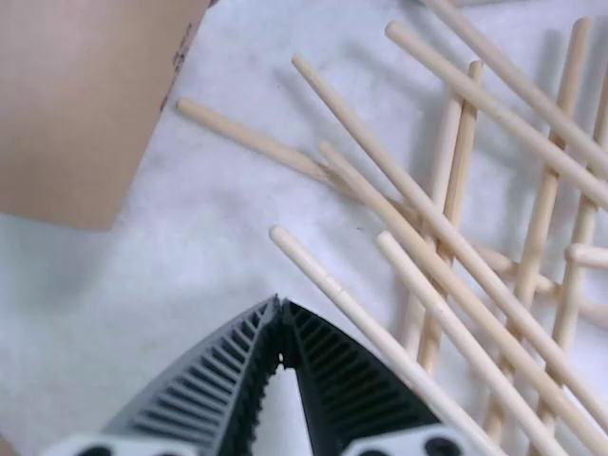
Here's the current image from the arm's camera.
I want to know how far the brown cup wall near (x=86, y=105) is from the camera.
Around 10.9 centimeters.
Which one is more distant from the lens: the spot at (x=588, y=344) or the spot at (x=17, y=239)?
the spot at (x=17, y=239)
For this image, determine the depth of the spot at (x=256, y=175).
The depth is 15.2 centimeters.
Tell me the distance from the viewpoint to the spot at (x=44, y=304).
About 14.8 centimeters.
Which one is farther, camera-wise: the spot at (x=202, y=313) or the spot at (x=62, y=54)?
The spot at (x=202, y=313) is further.
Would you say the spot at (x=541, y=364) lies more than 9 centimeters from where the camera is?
Yes.
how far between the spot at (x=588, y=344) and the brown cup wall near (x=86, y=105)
roughly 15.9 centimeters
